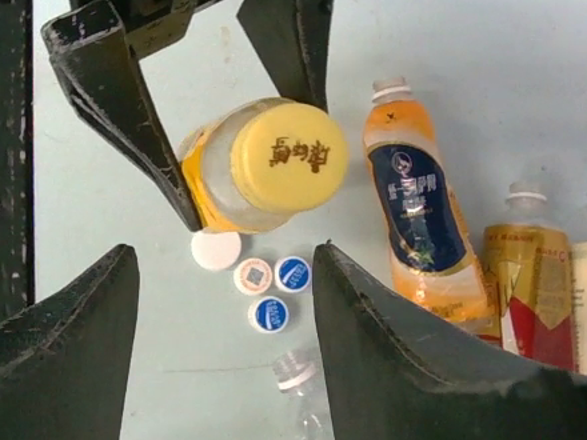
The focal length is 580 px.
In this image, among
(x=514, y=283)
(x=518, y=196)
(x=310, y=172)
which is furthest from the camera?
(x=518, y=196)

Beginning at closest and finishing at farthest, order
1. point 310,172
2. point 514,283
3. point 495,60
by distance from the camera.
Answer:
point 310,172 → point 514,283 → point 495,60

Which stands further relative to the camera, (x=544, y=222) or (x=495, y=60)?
(x=495, y=60)

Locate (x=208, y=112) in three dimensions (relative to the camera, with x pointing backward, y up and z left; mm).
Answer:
(-481, 92, 73)

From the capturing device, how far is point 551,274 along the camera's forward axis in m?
0.47

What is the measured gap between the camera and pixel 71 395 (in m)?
0.09

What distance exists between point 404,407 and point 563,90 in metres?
0.58

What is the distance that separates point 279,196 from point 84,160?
34.1 cm

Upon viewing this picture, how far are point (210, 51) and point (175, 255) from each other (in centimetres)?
18.0

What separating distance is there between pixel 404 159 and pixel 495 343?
15.8 cm

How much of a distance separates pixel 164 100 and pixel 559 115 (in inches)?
14.67

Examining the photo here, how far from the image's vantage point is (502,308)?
1.537 feet

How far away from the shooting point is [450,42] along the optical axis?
0.55 m

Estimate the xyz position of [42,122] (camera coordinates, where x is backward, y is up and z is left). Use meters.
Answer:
(-0.445, 0.080, 0.206)

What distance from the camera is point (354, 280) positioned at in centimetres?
11.3

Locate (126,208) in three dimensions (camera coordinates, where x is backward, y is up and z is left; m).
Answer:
(-0.454, 0.009, 0.136)

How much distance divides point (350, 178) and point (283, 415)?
0.666 feet

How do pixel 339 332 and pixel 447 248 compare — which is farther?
pixel 447 248

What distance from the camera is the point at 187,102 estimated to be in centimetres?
47.8

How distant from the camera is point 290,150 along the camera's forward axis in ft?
0.50

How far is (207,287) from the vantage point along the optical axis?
0.46 metres

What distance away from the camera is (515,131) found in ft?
1.82

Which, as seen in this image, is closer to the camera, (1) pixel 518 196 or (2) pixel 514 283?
(2) pixel 514 283
